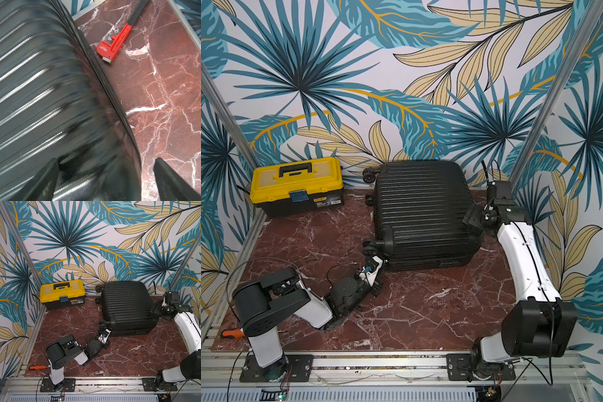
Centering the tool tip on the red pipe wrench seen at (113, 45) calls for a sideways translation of 1.7 centimetres right.
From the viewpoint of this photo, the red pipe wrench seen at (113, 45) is 31.2 centimetres away.
